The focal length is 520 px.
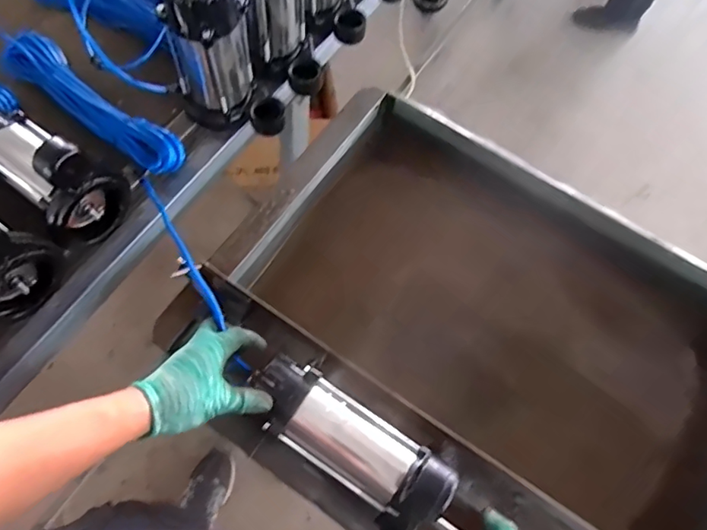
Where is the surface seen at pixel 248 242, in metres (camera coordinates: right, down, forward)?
(-0.156, -0.032, 0.749)

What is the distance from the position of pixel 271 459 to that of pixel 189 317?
224 millimetres

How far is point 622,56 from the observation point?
2.156 m

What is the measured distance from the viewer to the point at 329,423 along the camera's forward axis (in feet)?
1.847

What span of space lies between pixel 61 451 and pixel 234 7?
0.550 metres

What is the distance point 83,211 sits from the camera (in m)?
0.676

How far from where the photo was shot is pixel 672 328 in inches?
31.90

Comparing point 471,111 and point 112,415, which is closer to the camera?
point 112,415

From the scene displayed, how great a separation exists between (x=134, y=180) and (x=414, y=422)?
0.534m

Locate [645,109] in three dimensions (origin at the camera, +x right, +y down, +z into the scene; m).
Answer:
(1.166, -0.628, 2.162)

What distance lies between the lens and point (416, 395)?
0.885 meters

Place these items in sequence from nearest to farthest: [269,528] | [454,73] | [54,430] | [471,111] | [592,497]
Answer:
1. [54,430]
2. [592,497]
3. [269,528]
4. [454,73]
5. [471,111]

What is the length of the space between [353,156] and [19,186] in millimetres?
533

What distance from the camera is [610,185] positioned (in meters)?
1.398

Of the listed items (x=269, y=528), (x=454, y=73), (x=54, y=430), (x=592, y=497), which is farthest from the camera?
(x=454, y=73)

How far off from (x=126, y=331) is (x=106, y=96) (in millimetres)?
745

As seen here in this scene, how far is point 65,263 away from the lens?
0.676 metres

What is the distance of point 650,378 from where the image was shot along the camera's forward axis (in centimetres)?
82.0

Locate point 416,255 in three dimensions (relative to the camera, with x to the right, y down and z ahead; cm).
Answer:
(10.7, -1.6, 91.9)

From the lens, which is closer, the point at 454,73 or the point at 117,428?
the point at 117,428

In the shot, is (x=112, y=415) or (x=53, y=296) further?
(x=53, y=296)

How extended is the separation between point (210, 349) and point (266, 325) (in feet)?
0.481

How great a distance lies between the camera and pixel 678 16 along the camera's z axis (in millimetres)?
2264
